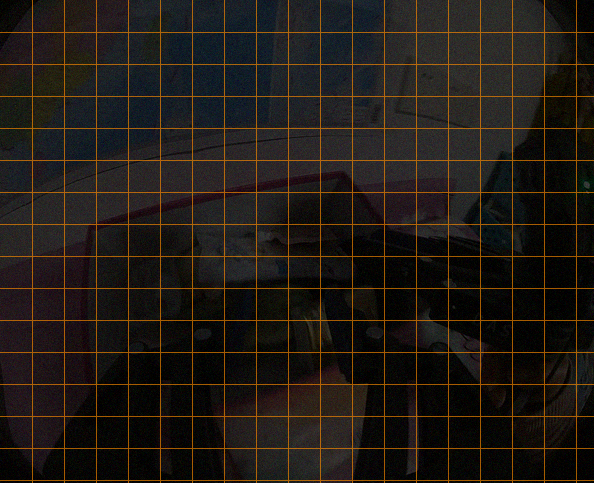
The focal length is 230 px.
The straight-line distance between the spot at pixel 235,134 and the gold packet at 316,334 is 8 inches.
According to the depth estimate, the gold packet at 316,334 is 6 inches from the camera.
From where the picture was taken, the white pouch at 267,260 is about 8 inches away.
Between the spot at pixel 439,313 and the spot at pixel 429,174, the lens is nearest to the spot at pixel 439,313.
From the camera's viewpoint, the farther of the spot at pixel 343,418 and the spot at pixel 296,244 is the spot at pixel 296,244.
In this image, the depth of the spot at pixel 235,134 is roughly 8 inches.
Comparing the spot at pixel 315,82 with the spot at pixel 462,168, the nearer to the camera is the spot at pixel 315,82.
